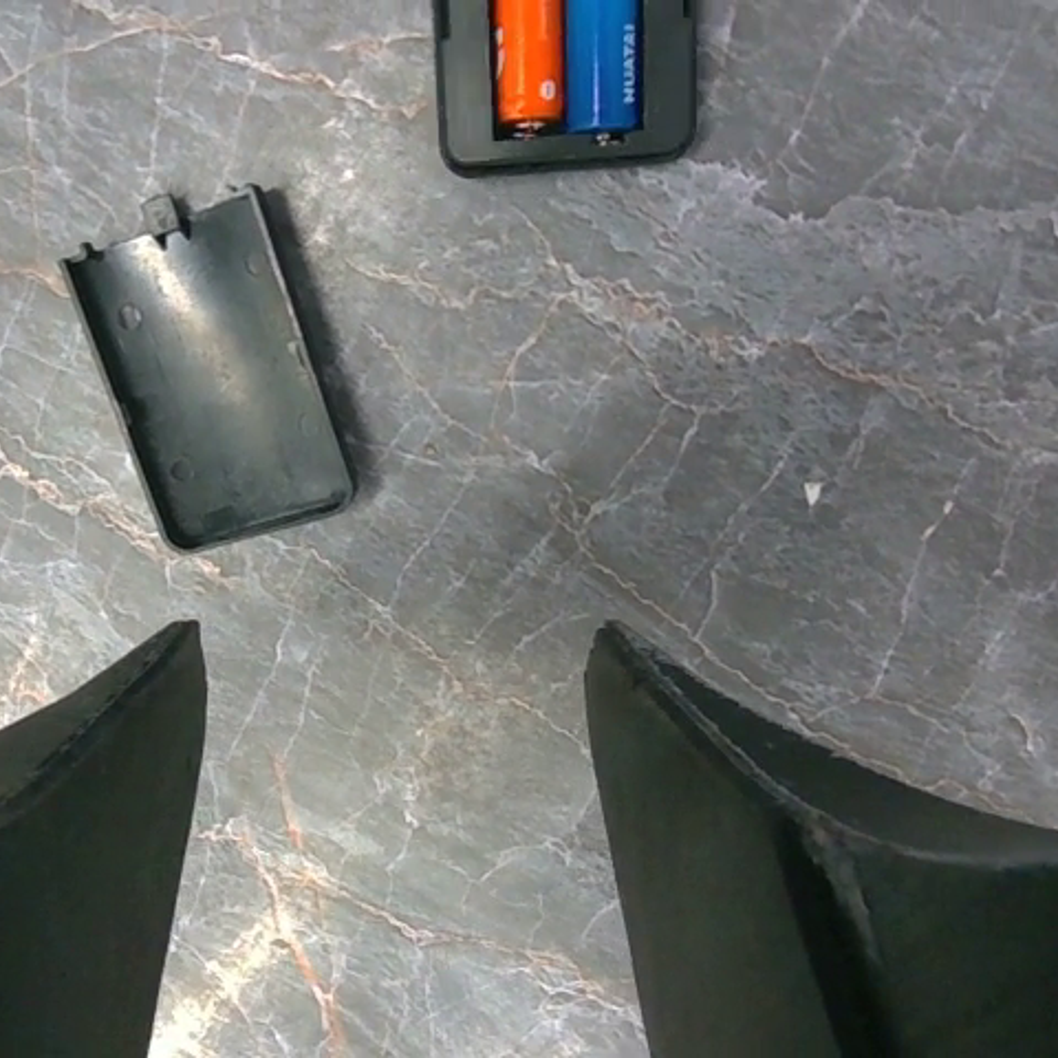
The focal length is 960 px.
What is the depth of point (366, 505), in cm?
17.2
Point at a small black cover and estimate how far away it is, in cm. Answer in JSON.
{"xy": [179, 292], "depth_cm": 16.8}
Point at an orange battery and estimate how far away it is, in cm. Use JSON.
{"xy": [536, 78], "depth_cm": 13.6}
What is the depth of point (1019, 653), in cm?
15.3
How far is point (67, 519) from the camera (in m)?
0.19
